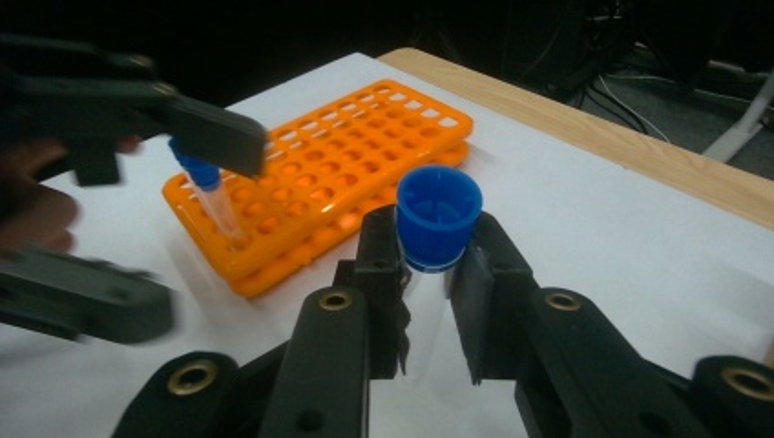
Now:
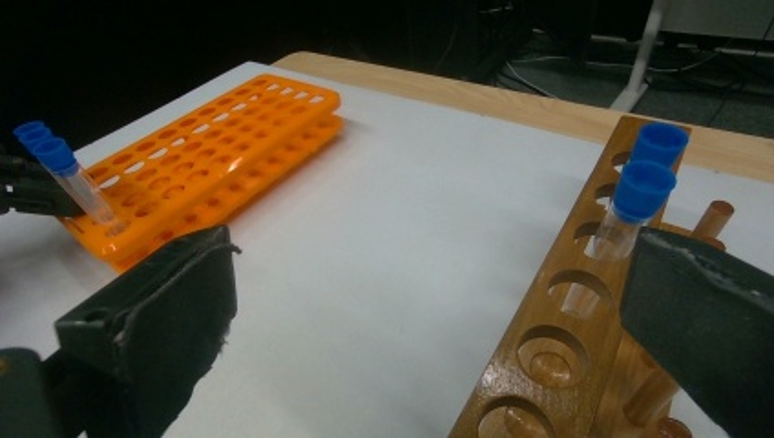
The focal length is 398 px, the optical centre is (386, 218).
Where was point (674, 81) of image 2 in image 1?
out of view
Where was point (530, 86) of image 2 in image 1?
[624, 108]
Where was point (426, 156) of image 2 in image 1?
[560, 206]
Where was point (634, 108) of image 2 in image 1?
[741, 150]
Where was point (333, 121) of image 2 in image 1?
[458, 146]
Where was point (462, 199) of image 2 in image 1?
[606, 272]
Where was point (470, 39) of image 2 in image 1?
[568, 47]
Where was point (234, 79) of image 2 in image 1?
[341, 72]
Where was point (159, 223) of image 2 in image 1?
[281, 244]
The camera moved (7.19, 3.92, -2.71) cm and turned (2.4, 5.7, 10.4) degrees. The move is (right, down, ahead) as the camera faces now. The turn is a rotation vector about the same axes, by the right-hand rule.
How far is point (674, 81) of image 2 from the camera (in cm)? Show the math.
In image 1: out of view, so can't triangulate
Depth: about 156.1 cm
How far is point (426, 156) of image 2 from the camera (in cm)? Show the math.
In image 1: (560, 206)
Lens distortion: small
Corrected for the turn = (560, 206) rotated by (-2.4, -5.7, -10.4) degrees = (511, 196)
Disparity in x = 511 - 426 = 85 px
Pixels from centre = 511 - 386 = 125 px
Depth = (focal length * move right - pixels from centre * move ahead) / disparity = (398 * 7.19 - 125 * (-2.71)) / 85 = (2861.62 - (-338.75)) / 85 = 3200.37 / 85 = 37.7 cm
